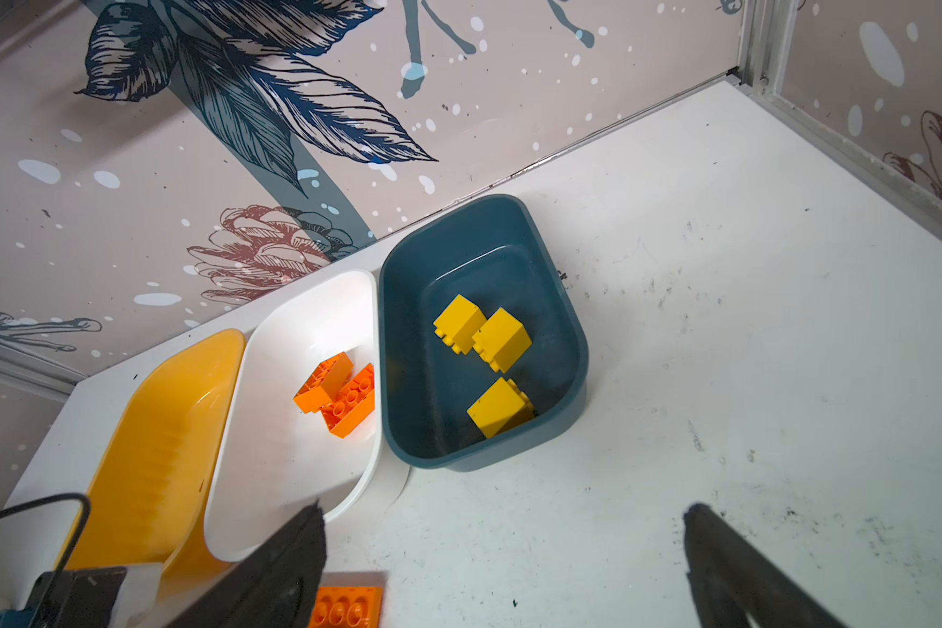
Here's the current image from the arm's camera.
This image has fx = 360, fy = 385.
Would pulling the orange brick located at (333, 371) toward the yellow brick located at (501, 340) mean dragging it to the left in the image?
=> no
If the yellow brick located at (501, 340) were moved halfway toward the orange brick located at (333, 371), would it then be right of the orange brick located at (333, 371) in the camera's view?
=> yes
